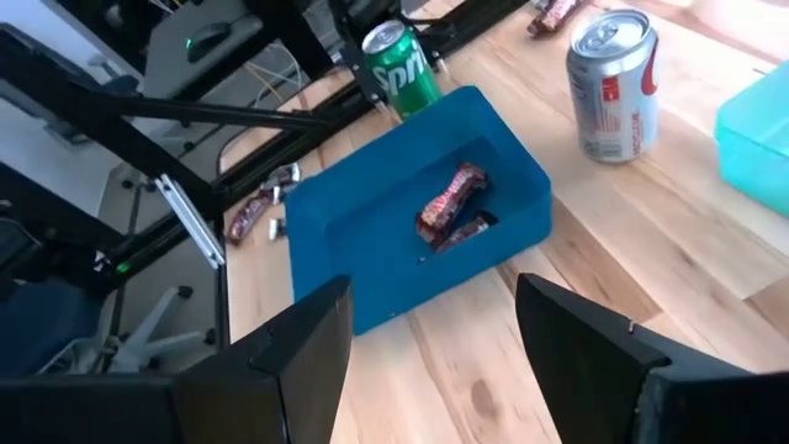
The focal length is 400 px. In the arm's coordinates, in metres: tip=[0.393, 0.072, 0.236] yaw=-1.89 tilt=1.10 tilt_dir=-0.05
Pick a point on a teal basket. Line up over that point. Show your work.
Teal basket: at (760, 121)
Where the gripper would land: (581, 439)
Error right in the image ≈ 0.198 m
Error up in the image ≈ 0.209 m
Image right, in the arm's axes = (cos(yaw), sin(yaw)) = (cos(-1.89), sin(-1.89)) = (-0.314, -0.949)
Image up, in the arm's axes = (-sin(yaw), cos(yaw)) = (0.949, -0.314)
Move = error right * image right + error up * image up = 0.198 * (-0.314, -0.949) + 0.209 * (0.949, -0.314) = (0.136, -0.254) m
New position = tip + move = (0.393, 0.072) + (0.136, -0.254) = (0.529, -0.182) m
Length of the move = sqrt(0.136^2 + (-0.254)^2) = 0.288 m
Lined up before moving (within 0.02 m)? 0.288 >= 0.02, so no
